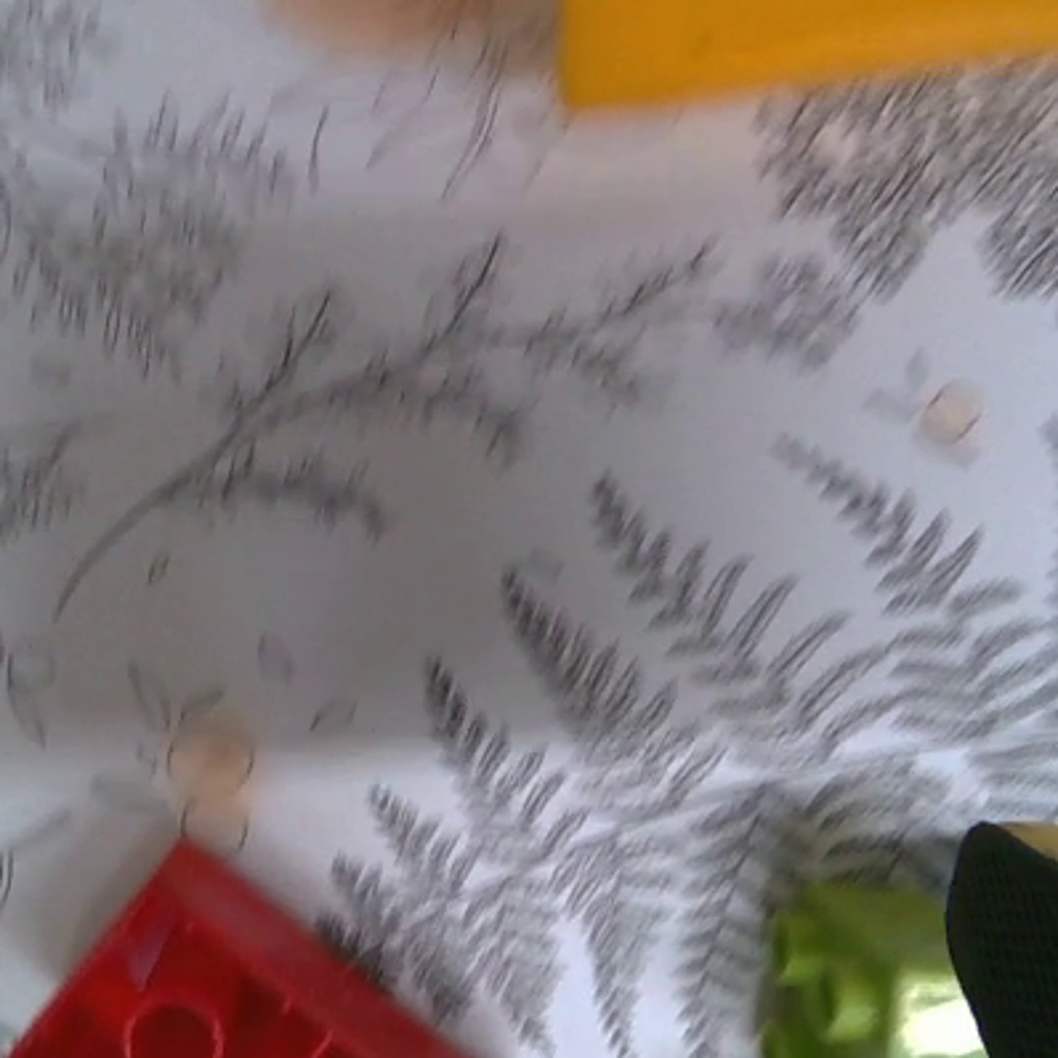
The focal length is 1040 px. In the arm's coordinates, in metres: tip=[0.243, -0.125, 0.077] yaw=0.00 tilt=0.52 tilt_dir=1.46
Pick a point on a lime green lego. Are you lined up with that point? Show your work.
Lime green lego: at (873, 1043)
Spot straight below the gripper: (416, 753)
Offset right in the image ≈ 0.056 m
Offset up in the image ≈ -0.033 m
Image right, in the arm's axes = (cos(yaw), sin(yaw)) = (cos(0.00), sin(0.00)) = (1.000, 0.000)
Image up, in the arm's axes = (-sin(yaw), cos(yaw)) = (0.000, 1.000)
Move = offset right * image right + offset up * image up = 0.056 * (1.000, 0.000) + (-0.033) * (0.000, 1.000) = (0.056, -0.033) m
Target = tip + move = (0.243, -0.125) + (0.056, -0.033) = (0.299, -0.158) m
Length of the move = sqrt(0.056^2 + (-0.033)^2) = 0.065 m
Lined up (within 0.02 m)? 0.065 >= 0.02, so no
